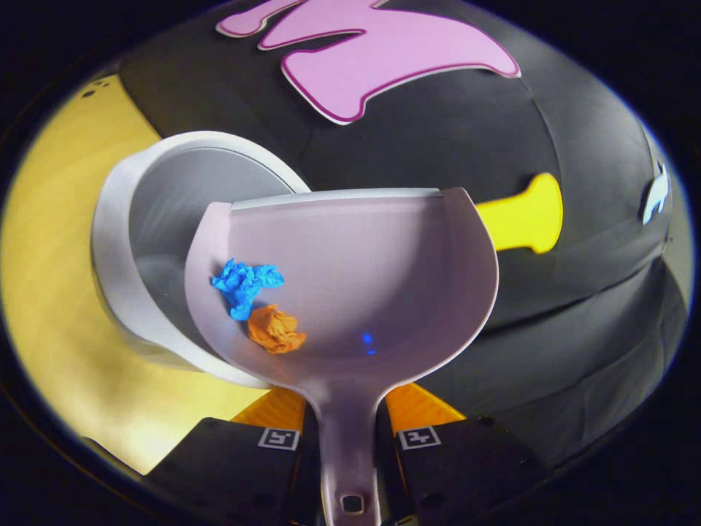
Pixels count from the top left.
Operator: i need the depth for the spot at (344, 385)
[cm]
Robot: 11.0 centimetres
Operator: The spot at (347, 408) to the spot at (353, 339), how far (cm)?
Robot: 6.1 centimetres
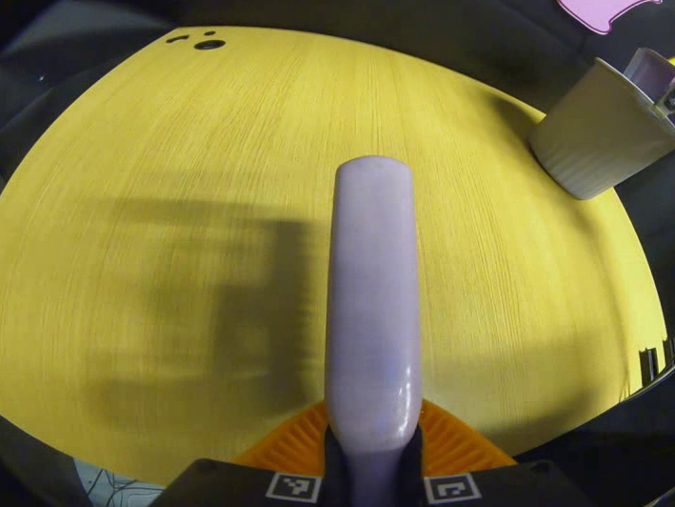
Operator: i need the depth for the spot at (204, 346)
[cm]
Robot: 18.1 centimetres
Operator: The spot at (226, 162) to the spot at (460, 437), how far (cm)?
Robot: 27.7 centimetres
